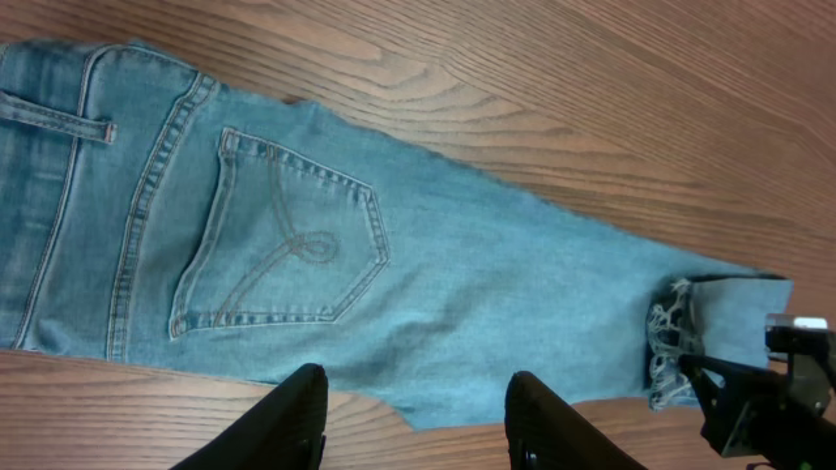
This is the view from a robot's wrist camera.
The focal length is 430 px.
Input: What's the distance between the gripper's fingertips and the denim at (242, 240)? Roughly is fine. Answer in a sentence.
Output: The denim at (242, 240) lies roughly 233 mm from the fingertips.
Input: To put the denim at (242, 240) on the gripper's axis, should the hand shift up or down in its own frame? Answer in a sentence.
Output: To aim directly at the denim at (242, 240), the end effector must shift, in its own frame, down.
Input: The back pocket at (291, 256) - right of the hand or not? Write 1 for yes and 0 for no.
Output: 0
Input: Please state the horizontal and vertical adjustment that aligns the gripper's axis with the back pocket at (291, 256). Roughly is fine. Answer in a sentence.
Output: The in-plane displacement from the gripper axis to the back pocket at (291, 256) amounts to 93 mm left and 78 mm down.
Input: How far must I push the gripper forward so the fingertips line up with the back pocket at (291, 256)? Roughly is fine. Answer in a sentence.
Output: For the fingertips to be even with the back pocket at (291, 256), the arm must advance 202 mm.
